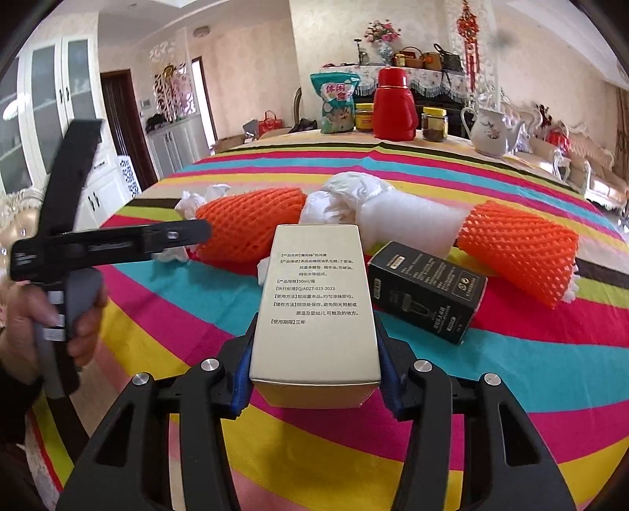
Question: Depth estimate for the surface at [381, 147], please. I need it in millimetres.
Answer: 568 mm.

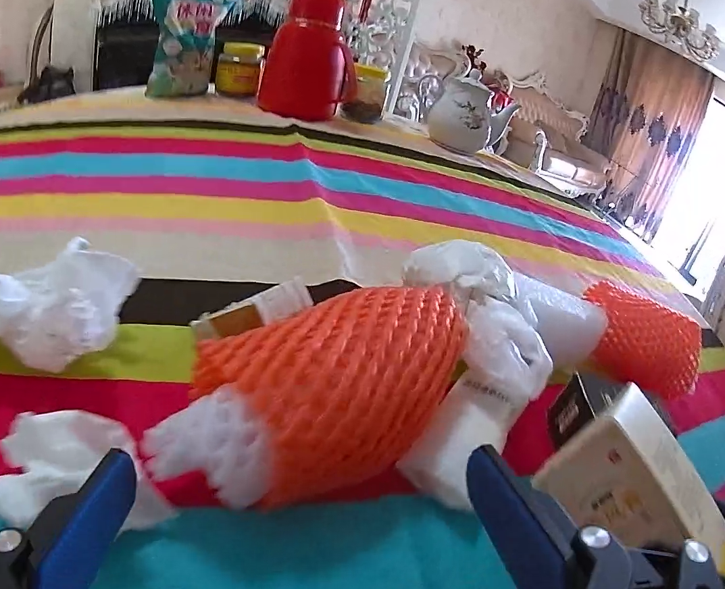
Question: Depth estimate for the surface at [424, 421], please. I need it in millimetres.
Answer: 158 mm.

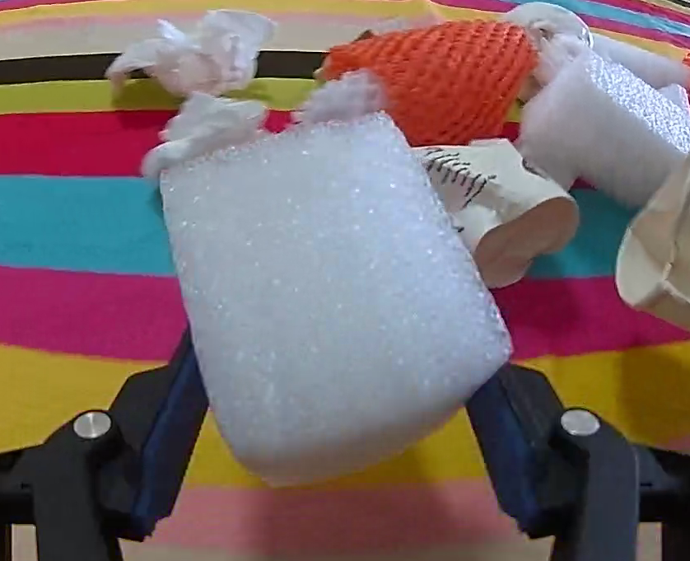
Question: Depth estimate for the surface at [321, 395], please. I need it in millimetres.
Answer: 76 mm.

